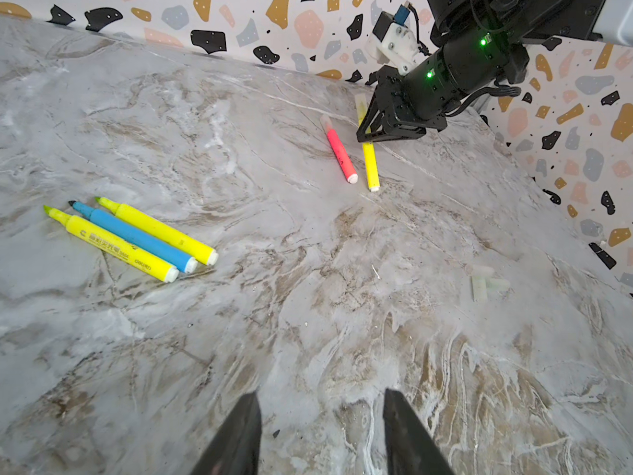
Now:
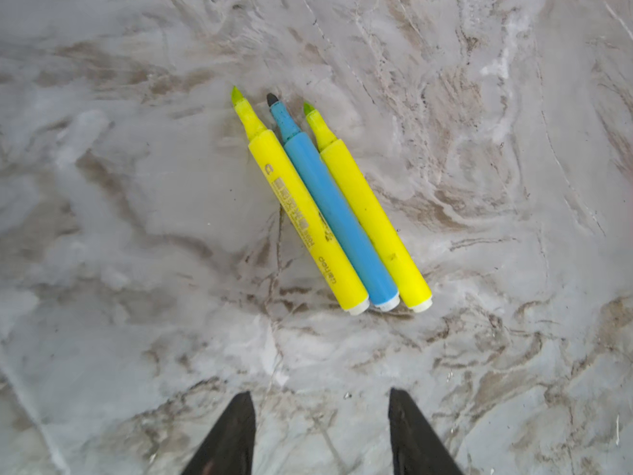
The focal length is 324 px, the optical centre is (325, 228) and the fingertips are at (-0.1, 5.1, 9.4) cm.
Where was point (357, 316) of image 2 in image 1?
[177, 283]
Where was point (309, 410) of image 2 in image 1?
[166, 343]
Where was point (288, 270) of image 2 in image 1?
[121, 280]
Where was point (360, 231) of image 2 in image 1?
[155, 238]
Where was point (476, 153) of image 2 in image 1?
[220, 182]
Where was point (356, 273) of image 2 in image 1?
[160, 258]
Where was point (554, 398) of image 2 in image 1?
[327, 272]
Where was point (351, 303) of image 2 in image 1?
[164, 274]
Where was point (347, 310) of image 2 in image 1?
[166, 280]
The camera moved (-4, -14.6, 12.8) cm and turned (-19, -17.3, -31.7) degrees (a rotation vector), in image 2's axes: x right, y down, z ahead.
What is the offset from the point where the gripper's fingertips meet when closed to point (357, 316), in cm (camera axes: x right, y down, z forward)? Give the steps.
Match in image 1: (177, 283)
Lens distortion: small
Without the rotation = (177, 283) rotated by (19, 17.3, 31.7) degrees = (300, 123)
Parallax in y = 123 - 316 = -193 px
Pixels from centre = 123 - 228 = -105 px
Depth = (focal length * move down - pixels from centre * move ahead) / parallax = (324 * (-14.6) - (-105) * 12.8) / (-193) = (-4730.4 - (-1344)) / (-193) = -3386.4 / (-193) = 17.5 cm
Right of the camera: about 1.7 cm
Down from the camera: about 4.5 cm
From the fingertips = (right, down, depth) - fingertips = (1.7, 4.5, 17.5) - (-0.1, 5.1, 9.4) = (1.8, -0.6, 8.1) cm
If I closed now, would that point be between the fingertips? no
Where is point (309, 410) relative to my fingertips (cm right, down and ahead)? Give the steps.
Match in image 1: (166, 343)
Lens distortion: small
Without the rotation = (166, 343) rotated by (19, 17.3, 31.7) degrees = (269, 167)
Parallax in y = 167 - 410 = -243 px
Pixels from centre = 167 - 228 = -61 px
Depth = (focal length * move down - pixels from centre * move ahead) / parallax = (324 * (-14.6) - (-61) * 12.8) / (-243) = (-4730.4 - (-780.8)) / (-243) = -3949.6 / (-243) = 16.3 cm
Right of the camera: about -0.8 cm
Down from the camera: about 8.6 cm
From the fingertips = (right, down, depth) - fingertips = (-0.8, 8.6, 16.3) - (-0.1, 5.1, 9.4) = (-0.7, 3.5, 6.9) cm
If I closed now, would that point be between the fingertips? no
